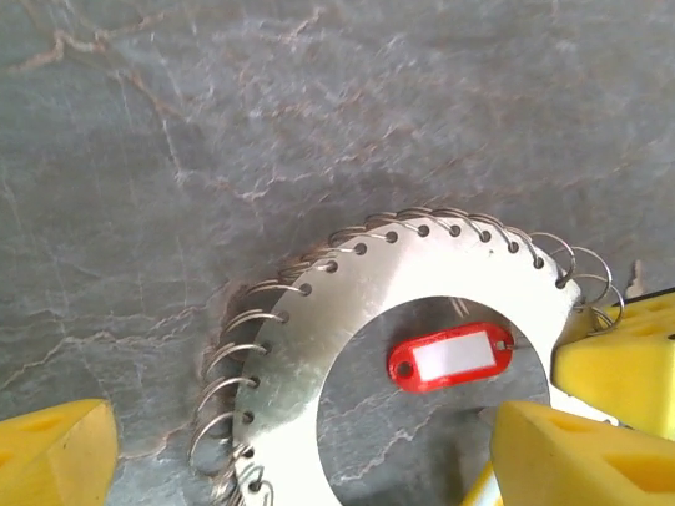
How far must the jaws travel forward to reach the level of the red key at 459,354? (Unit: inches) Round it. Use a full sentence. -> The approach depth from the fingertips to the red key at 459,354 is about 3 inches.
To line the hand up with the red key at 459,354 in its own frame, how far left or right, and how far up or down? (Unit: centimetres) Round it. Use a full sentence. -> Aligning the claw with the red key at 459,354 in the gripper's own frame takes 6 centimetres right and 5 centimetres down.
